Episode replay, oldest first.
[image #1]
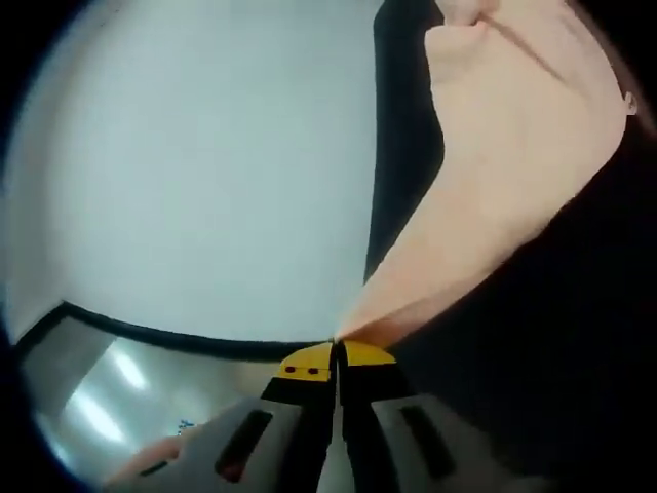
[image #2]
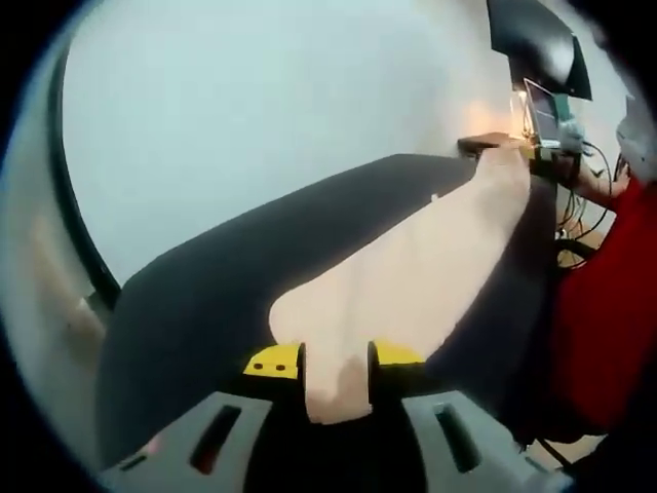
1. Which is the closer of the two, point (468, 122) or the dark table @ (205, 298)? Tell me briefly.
The dark table @ (205, 298), it seems.
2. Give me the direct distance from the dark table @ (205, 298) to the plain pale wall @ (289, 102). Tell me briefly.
Roughly 61.5 cm in a straight line.
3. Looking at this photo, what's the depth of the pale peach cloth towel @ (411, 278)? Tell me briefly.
Looks like 23.1 cm.
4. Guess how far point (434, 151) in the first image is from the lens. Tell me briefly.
About 33.0 cm.
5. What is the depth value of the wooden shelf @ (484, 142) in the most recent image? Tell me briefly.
Approximately 105.0 cm.
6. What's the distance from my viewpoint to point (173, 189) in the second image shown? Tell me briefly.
Looks like 47.3 cm.
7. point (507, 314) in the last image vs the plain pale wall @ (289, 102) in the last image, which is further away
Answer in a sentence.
That's the plain pale wall @ (289, 102) in the last image.
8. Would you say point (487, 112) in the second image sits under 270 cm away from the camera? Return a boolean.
True
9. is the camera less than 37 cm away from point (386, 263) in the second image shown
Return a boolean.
True
